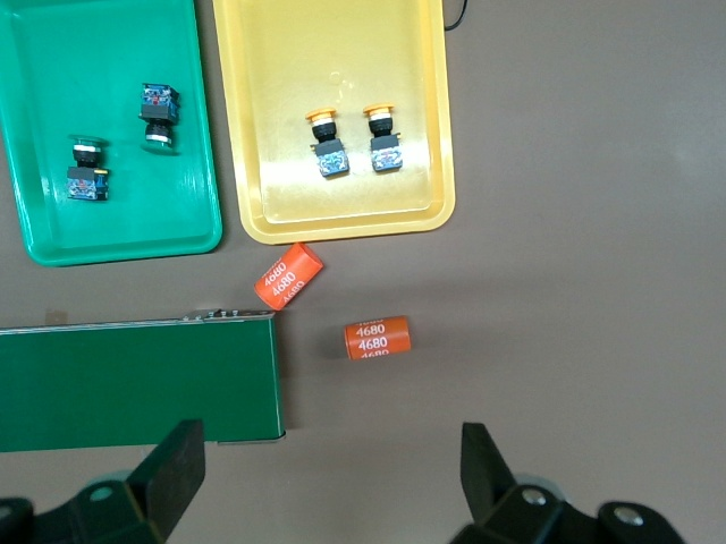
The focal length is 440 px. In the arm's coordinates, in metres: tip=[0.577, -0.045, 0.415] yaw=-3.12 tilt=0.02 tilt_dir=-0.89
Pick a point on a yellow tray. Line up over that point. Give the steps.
Yellow tray: at (340, 220)
Going straight down, the gripper lands at: (358, 288)
Offset right in the image ≈ -0.022 m
Offset up in the image ≈ 0.088 m
Image right, in the arm's axes = (cos(yaw), sin(yaw)) = (cos(-3.12), sin(-3.12)) = (-1.000, -0.022)
Image up, in the arm's axes = (-sin(yaw), cos(yaw)) = (0.022, -1.000)
Move = offset right × image right + offset up × image up = -0.022 × (-1.000, -0.022) + 0.088 × (0.022, -1.000) = (0.024, -0.088) m
New position = tip + move = (0.577, -0.045) + (0.024, -0.088) = (0.601, -0.133) m
Distance to move = √(0.024² + (-0.088)²) = 0.091 m
Already lined up (within 0.02 m)? 0.091 ≥ 0.02, so no
